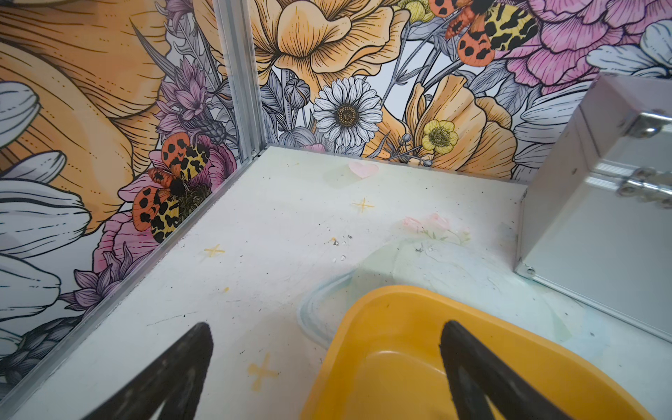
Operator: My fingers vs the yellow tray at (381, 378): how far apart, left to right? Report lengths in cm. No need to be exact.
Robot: 4 to the right
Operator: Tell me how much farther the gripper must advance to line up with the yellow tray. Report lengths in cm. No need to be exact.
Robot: 4
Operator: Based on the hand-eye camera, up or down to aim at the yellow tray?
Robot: down
